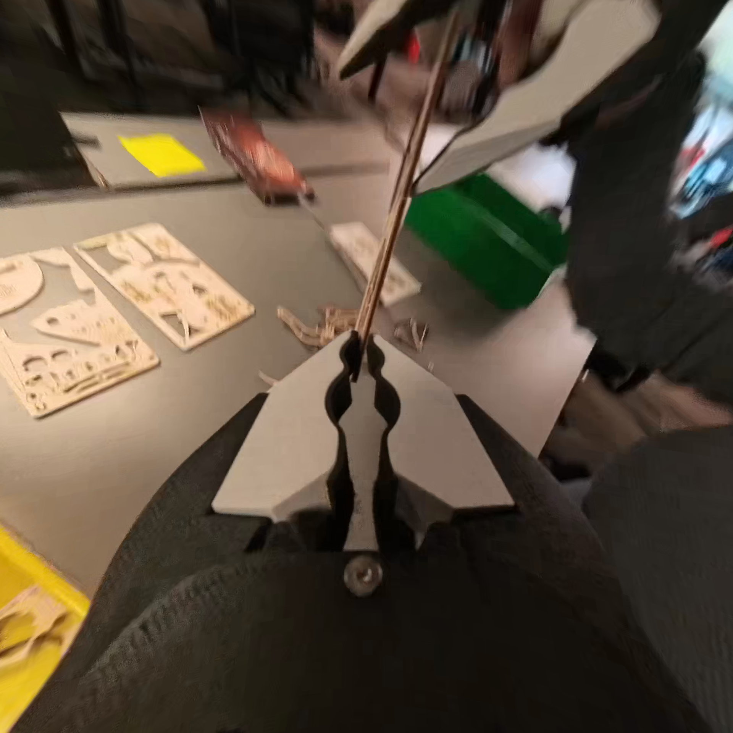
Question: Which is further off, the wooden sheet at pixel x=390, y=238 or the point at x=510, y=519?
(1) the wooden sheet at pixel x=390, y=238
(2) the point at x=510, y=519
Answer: (1)

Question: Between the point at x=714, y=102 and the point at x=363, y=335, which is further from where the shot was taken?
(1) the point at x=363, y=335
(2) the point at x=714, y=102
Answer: (2)

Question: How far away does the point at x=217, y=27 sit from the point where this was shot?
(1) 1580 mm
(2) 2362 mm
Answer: (1)

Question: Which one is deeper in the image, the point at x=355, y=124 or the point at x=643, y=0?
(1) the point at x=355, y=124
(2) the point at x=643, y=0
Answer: (1)

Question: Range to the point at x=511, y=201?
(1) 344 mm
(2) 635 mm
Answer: (2)

